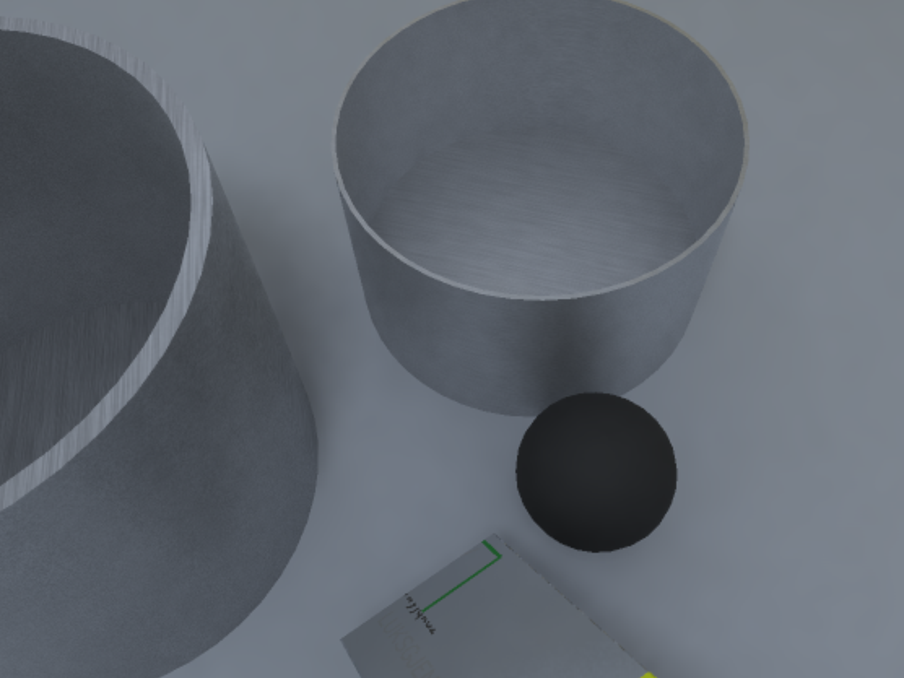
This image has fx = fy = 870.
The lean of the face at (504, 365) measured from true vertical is 0 deg.
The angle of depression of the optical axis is 60 deg.
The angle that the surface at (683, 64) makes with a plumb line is 0 deg.
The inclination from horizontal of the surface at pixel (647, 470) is 37 deg.
